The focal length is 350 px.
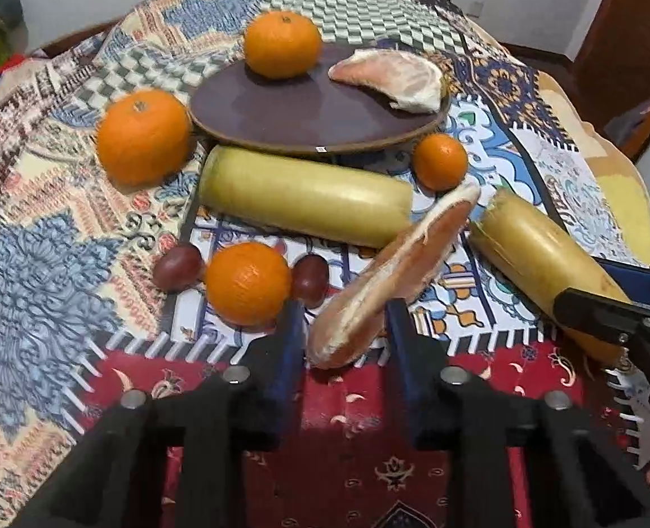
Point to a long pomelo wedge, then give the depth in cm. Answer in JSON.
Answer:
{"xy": [396, 265], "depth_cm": 12.7}

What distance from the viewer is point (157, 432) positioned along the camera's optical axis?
6.5cm

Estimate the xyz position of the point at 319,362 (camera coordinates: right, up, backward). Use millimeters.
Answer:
(-2, -35, -119)

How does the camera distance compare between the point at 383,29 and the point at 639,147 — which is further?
the point at 639,147

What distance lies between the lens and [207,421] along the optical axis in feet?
0.215

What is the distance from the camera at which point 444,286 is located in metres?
0.161

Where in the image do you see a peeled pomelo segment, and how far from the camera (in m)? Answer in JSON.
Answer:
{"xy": [394, 79], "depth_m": 0.219}

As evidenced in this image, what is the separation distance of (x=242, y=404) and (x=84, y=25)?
1.654 meters

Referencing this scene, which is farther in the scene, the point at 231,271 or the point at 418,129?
the point at 418,129

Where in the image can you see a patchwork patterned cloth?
(26, 253)

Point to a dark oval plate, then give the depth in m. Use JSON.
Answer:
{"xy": [312, 112], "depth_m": 0.228}

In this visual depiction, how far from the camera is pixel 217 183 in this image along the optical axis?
0.535 feet

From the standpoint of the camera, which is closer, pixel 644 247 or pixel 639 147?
pixel 644 247

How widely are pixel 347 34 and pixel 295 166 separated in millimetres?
263

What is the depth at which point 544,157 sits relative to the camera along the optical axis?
21.7 cm

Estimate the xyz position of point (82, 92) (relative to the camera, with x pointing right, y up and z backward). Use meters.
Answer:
(-0.203, 0.130, -0.206)

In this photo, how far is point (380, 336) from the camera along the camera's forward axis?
14.6 centimetres

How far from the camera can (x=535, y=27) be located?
137.6 centimetres

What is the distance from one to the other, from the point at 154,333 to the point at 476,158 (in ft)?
0.715

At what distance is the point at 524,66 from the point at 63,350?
0.461 m

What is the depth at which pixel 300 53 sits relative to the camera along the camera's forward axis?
236 millimetres
